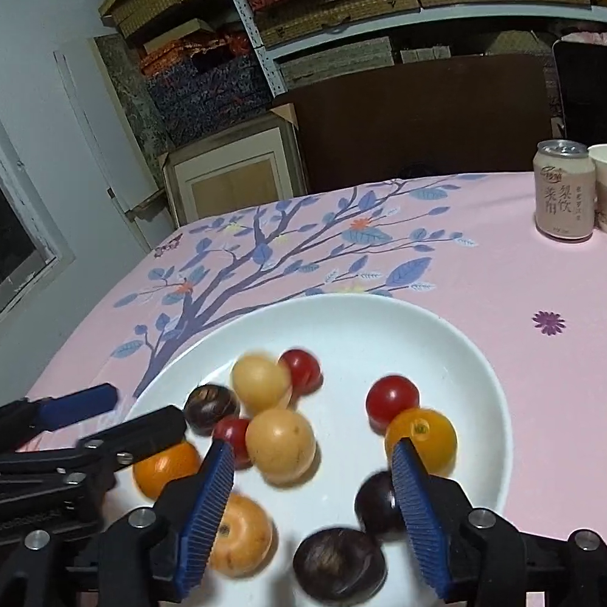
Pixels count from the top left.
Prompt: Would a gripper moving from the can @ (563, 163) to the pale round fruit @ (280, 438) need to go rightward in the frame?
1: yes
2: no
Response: 2

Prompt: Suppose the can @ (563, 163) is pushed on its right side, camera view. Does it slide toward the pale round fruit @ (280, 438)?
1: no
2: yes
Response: 2

